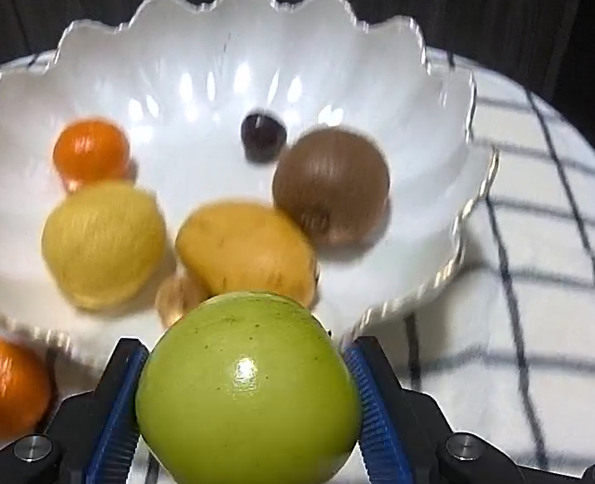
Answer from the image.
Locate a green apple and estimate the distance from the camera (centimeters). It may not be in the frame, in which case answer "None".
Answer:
(250, 398), 8.9 cm
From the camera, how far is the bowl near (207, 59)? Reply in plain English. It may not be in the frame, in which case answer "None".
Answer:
It's 34.9 cm away.
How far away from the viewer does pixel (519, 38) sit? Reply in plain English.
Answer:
Maybe 78.8 cm.
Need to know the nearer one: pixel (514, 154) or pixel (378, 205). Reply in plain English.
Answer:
Pixel (378, 205), it seems.
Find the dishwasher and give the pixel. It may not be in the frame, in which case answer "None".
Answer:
None
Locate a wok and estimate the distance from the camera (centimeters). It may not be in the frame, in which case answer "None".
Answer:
None
